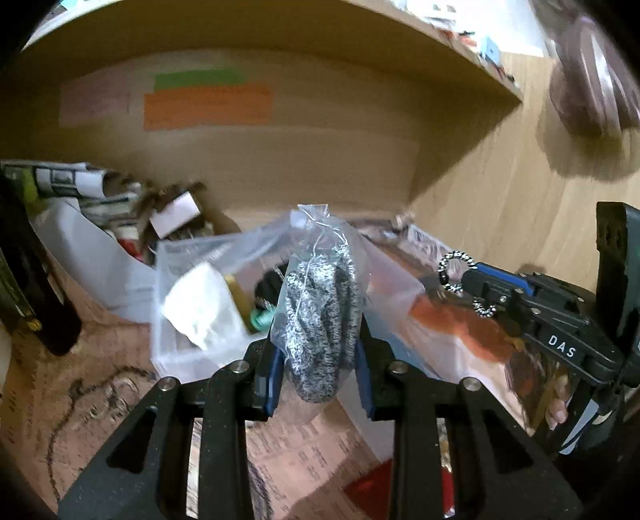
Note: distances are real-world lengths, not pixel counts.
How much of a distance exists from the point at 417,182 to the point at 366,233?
6.37 inches

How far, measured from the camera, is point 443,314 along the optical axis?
0.309m

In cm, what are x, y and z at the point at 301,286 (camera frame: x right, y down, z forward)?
(-0.7, 1.1, 9.4)

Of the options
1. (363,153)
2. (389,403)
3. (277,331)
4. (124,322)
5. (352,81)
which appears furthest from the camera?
(363,153)

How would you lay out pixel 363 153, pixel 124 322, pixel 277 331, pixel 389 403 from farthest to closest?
1. pixel 363 153
2. pixel 124 322
3. pixel 277 331
4. pixel 389 403

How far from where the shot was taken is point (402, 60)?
0.820 feet

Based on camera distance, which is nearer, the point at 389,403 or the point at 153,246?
the point at 389,403

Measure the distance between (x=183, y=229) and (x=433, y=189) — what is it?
1.505 ft

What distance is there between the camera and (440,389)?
0.066 metres

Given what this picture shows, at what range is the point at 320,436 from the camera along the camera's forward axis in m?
0.164

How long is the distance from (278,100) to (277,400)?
1.283 feet

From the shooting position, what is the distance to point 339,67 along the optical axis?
0.317 m

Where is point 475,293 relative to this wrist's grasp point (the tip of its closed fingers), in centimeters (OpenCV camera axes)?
(11.8, -0.8, 2.7)

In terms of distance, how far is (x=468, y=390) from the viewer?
59 millimetres

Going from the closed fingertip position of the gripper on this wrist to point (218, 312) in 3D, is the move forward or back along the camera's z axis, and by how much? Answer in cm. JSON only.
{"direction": "forward", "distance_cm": 5.5}

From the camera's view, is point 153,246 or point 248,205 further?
point 248,205

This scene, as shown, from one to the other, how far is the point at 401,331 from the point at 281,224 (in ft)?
0.860

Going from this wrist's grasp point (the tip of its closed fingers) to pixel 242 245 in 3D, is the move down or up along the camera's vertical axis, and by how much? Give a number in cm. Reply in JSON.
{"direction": "up", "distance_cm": 5.4}

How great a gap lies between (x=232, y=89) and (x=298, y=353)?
0.373 meters

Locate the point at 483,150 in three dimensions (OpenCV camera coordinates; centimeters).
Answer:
(27.7, -18.4, 32.0)

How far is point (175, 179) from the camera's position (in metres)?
0.330

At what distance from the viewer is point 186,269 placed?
0.296m

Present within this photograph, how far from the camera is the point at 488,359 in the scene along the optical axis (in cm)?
23.6

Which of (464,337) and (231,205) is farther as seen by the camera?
(231,205)

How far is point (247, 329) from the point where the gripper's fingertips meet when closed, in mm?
105

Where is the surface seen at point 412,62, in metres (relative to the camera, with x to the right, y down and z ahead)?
(0.131, -0.278, 0.246)

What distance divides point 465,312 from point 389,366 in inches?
12.01
